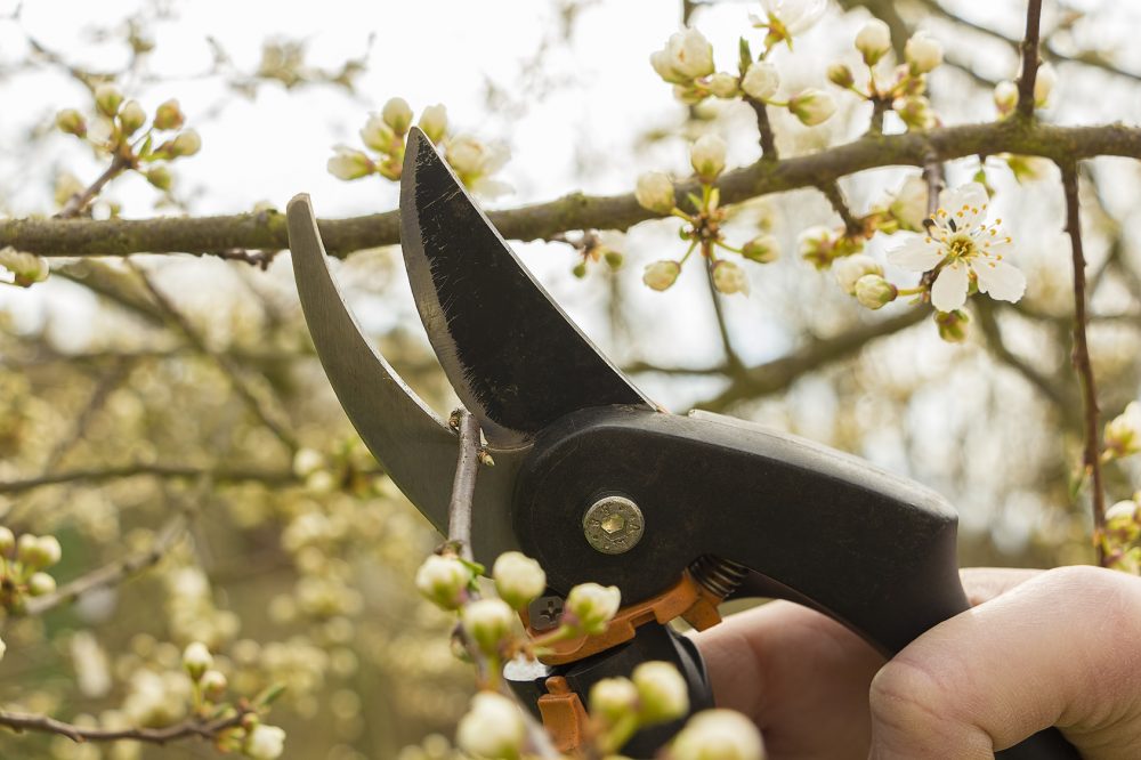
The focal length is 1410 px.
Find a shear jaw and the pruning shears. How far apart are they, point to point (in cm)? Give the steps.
Shear jaw: pixel (393, 403), depth: about 22.1 cm
Pruning shears: pixel (620, 470), depth: about 22.4 cm
Offset across the image: about 3.7 cm
Depth offset = 22.4 - 22.1 = 0.3 cm
Straight-line distance = sqrt(offset across the image^2 + depth offset^2) = sqrt(3.7^2 + 0.3^2) = 3.7 cm
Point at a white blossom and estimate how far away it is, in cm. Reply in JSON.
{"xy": [962, 251], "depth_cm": 23.9}
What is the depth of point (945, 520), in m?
0.22
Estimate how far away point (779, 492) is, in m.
0.22
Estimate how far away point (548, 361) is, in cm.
22.7
